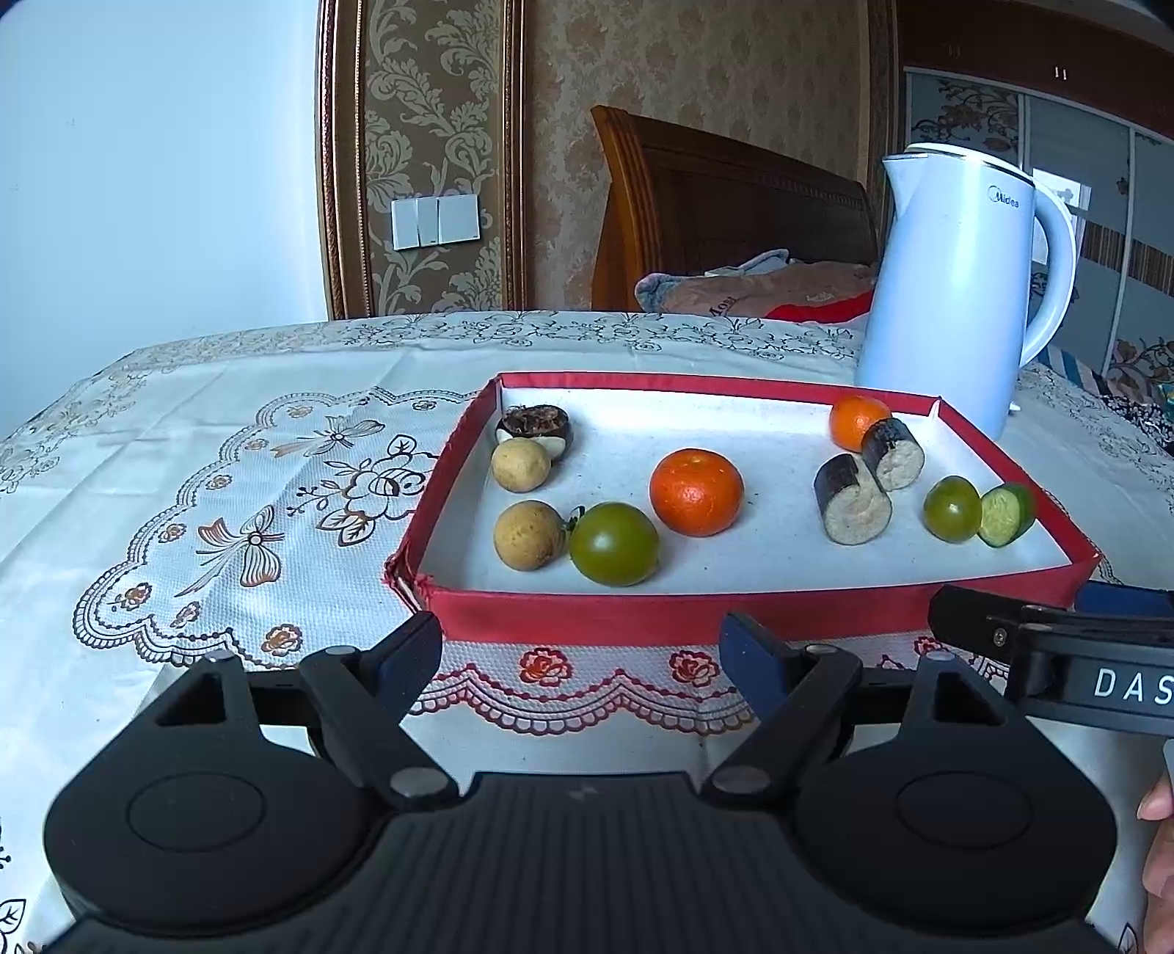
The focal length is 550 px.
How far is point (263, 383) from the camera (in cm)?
43.1
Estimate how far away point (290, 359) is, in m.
0.480
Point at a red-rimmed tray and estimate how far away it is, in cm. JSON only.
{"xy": [772, 568], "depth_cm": 23.3}
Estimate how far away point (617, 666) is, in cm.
18.9
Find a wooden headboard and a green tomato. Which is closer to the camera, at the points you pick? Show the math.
Wooden headboard: at (695, 200), depth: about 123.7 cm
Green tomato: at (613, 548), depth: about 20.7 cm
Compare the depths: 20.7 < 123.7
Answer: green tomato
